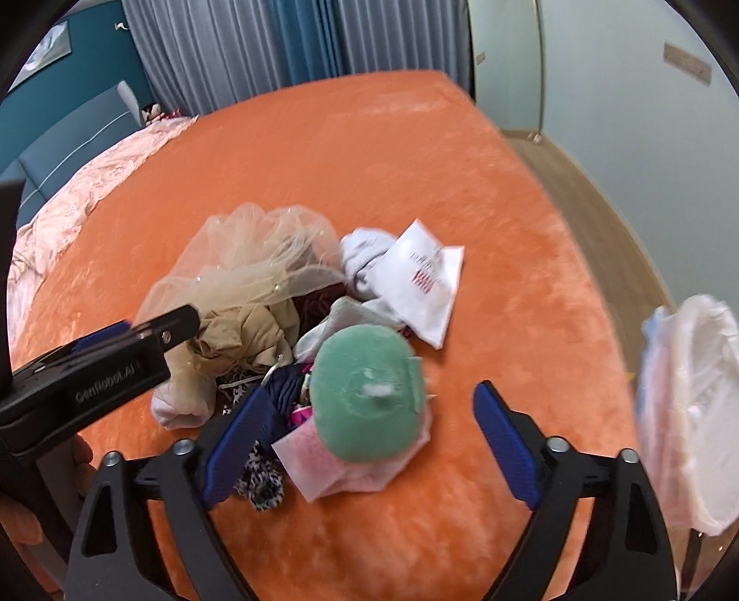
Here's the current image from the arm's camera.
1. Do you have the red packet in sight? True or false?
false
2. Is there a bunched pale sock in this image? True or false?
true
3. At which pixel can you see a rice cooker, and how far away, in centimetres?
I can't answer that: there isn't a rice cooker in the photo.
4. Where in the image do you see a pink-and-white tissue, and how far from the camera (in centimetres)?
332,467, 13.9 centimeters
